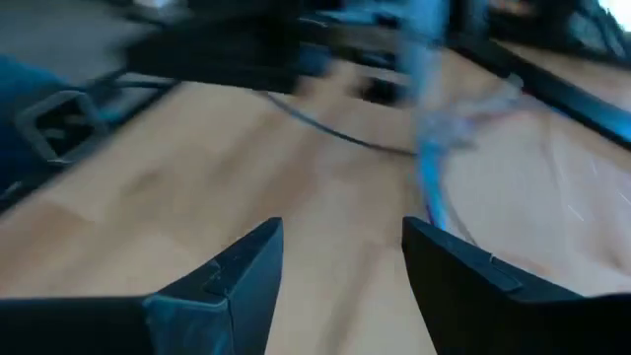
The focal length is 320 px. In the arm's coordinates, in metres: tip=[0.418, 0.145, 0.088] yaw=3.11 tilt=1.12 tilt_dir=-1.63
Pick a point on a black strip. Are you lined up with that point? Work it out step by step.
Black strip: pixel (596, 113)
Where the gripper would land if lowered straight down: (322, 332)
Offset right in the image ≈ 0.300 m
Offset up in the image ≈ 0.229 m
Image right, in the arm's axes = (cos(yaw), sin(yaw)) = (cos(3.11), sin(3.11)) = (-1.000, 0.032)
Image up, in the arm's axes = (-sin(yaw), cos(yaw)) = (-0.032, -1.000)
Move = offset right × image right + offset up × image up = 0.300 × (-1.000, 0.032) + 0.229 × (-0.032, -1.000) = (-0.307, -0.219) m
New position = tip + move = (0.418, 0.145) + (-0.307, -0.219) = (0.111, -0.074) m
Distance to move = √((-0.307)² + (-0.219)²) = 0.377 m
Lined up (within 0.02 m)? 0.377 ≥ 0.02, so no
